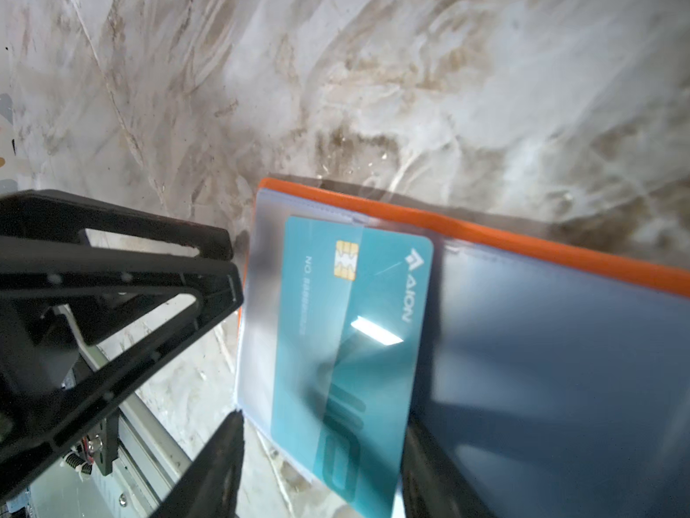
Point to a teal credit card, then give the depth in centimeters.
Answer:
[352, 338], 9.3 centimeters

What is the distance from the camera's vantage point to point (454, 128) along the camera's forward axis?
87 mm

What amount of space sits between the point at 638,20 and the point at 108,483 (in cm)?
42.4

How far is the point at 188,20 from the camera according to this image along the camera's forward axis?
0.146 metres

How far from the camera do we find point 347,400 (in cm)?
9.6

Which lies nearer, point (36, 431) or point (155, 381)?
point (36, 431)

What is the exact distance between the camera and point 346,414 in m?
0.096

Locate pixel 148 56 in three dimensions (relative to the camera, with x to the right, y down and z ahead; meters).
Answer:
(-0.118, -0.113, 0.168)

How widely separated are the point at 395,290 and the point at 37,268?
0.091 meters

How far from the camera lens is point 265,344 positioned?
0.388 feet

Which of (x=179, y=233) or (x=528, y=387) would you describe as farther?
(x=179, y=233)

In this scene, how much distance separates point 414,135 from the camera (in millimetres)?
93

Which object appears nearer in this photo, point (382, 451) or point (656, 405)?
point (656, 405)

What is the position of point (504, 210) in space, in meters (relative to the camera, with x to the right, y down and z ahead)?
(0.042, -0.012, 0.082)

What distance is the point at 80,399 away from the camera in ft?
0.262

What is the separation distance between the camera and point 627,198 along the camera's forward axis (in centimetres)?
7.0

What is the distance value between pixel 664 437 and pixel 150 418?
0.271 m

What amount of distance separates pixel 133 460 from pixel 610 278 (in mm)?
334
